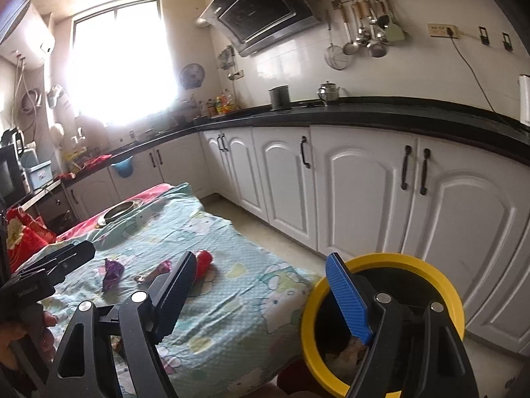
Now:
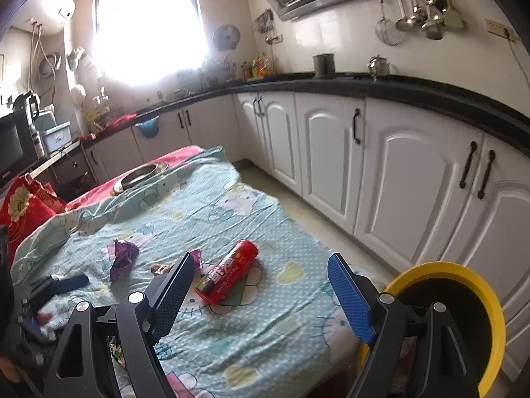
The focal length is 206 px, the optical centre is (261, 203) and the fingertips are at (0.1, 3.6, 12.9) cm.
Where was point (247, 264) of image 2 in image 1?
[205, 268]
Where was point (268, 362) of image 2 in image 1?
[219, 332]
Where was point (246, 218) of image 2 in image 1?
[205, 236]
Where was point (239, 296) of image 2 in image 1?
[199, 289]
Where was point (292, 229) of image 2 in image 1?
[239, 241]
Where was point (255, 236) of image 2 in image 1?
[211, 248]
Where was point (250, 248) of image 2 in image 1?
[206, 256]
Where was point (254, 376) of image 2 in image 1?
[210, 343]
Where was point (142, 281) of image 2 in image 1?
[127, 289]
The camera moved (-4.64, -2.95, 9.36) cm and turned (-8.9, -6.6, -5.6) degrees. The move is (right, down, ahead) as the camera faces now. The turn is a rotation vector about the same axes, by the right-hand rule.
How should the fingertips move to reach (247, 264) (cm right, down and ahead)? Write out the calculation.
Match in image 1: (205, 268)
Lens distortion: too large to triangulate
Estimated depth ≈ 24.5 cm
Right of the camera ≈ -1.7 cm
Down from the camera ≈ 7.5 cm
From the fingertips = (right, down, depth) − fingertips = (-1.7, 7.5, 24.5) − (0.1, 3.6, 12.9) = (-1.8, 3.9, 11.6) cm
Between the fingers? no
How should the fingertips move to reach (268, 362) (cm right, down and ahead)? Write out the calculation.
Match in image 1: (219, 332)
Lens distortion: too large to triangulate
Estimated depth ≈ 15.2 cm
Right of the camera ≈ 0.6 cm
Down from the camera ≈ 15.0 cm
From the fingertips = (right, down, depth) − fingertips = (0.6, 15.0, 15.2) − (0.1, 3.6, 12.9) = (0.5, 11.4, 2.3) cm
Between the fingers? no
